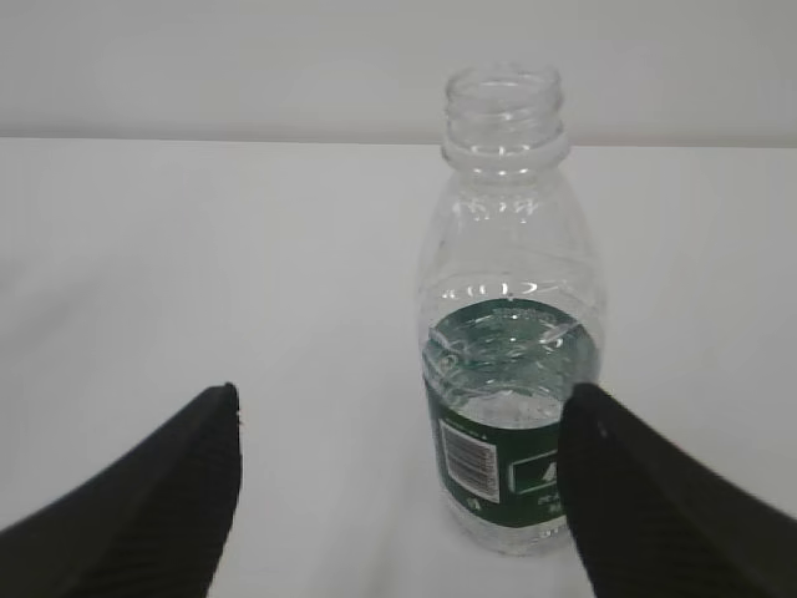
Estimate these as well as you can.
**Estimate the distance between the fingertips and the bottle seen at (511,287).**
About 6.8 cm.

